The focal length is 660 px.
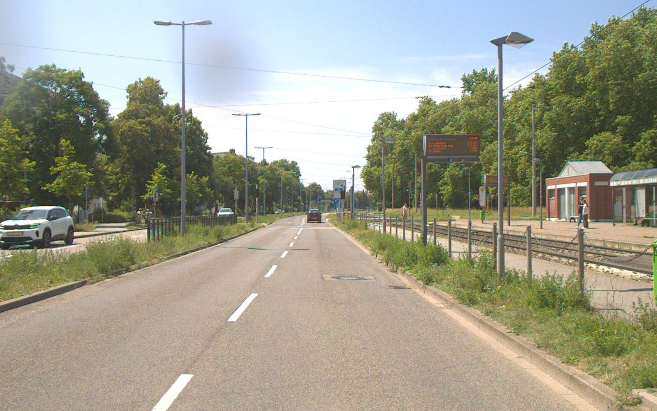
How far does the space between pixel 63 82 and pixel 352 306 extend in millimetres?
54600

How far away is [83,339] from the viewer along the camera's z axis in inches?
307

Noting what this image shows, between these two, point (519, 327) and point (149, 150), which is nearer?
point (519, 327)

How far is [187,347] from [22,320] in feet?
10.6

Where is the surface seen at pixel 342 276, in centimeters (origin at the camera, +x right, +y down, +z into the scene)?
(34, 163, 1603)

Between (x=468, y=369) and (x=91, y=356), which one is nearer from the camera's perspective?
(x=468, y=369)

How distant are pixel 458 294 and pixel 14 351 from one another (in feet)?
21.5

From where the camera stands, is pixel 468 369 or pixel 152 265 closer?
pixel 468 369

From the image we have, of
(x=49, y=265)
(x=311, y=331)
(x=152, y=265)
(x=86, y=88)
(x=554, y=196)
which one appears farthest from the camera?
(x=86, y=88)

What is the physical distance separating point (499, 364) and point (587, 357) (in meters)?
0.89

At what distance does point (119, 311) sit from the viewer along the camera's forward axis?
9.95 metres

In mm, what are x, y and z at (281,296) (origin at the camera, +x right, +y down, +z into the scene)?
(-860, 1576, 12061)

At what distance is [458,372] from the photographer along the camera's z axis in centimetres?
631

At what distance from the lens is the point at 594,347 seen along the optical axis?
20.5ft

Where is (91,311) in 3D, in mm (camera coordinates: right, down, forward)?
(-3585, 1529, 10081)

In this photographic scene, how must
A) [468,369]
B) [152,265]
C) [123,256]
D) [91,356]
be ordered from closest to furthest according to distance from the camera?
[468,369], [91,356], [123,256], [152,265]

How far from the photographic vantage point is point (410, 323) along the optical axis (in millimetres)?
9245

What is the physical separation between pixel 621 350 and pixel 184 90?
23.7 m

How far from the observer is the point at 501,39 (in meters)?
10.9

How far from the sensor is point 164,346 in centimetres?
753

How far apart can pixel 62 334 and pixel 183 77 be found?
20.3 metres

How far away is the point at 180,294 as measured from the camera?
39.9 feet

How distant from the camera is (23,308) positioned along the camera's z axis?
1017 cm
